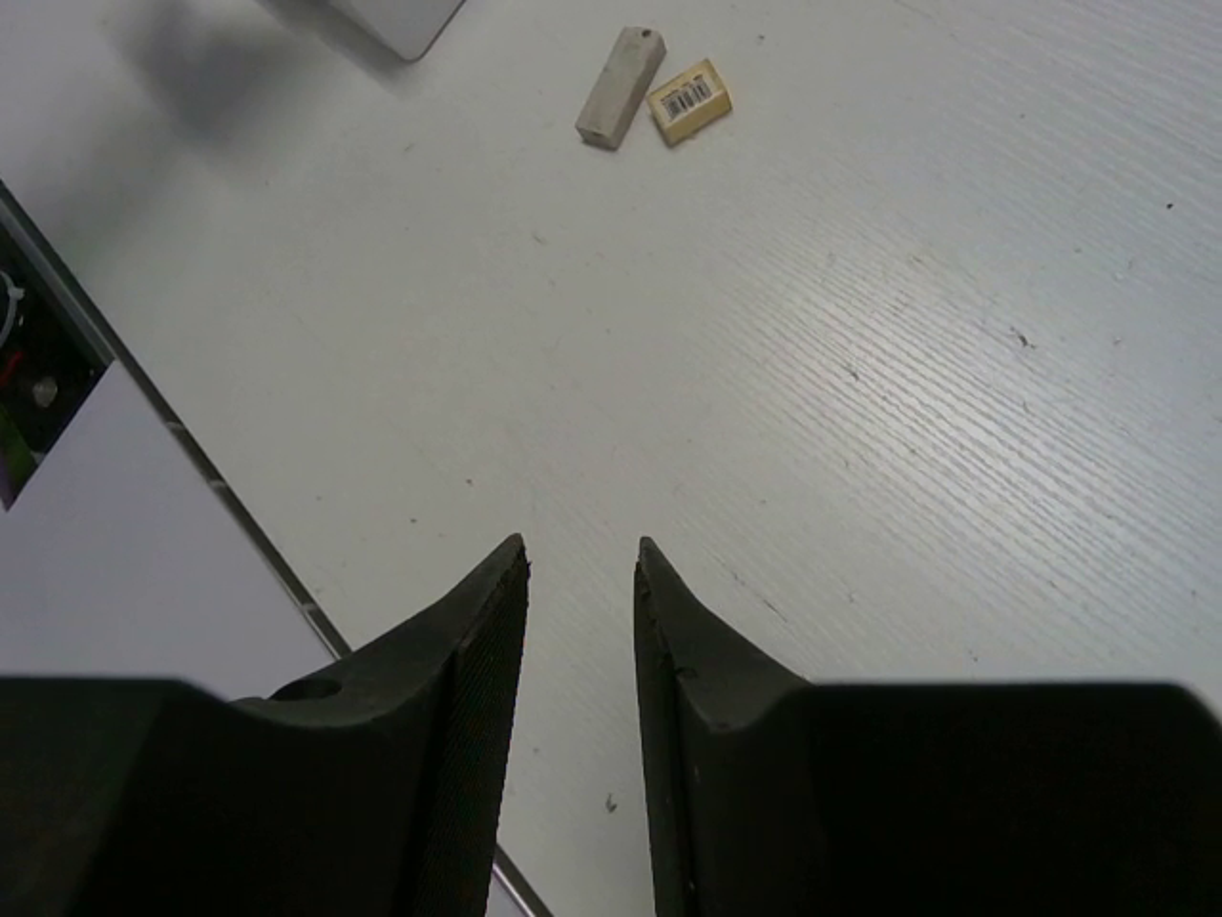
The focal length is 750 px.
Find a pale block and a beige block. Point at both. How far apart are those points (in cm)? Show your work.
Pale block: pixel (611, 86), depth ≈ 34.7 cm
Beige block: pixel (690, 102), depth ≈ 32.9 cm
Difference across the image ≈ 3.8 cm
Depth difference = 34.7 - 32.9 = 1.8 cm
Total distance = √(difference across the image² + depth difference²) = √(3.8² + 1.8²) = 4.2 cm
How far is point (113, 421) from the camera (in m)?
0.45
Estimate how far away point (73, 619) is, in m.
0.43
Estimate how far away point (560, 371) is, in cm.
34.6
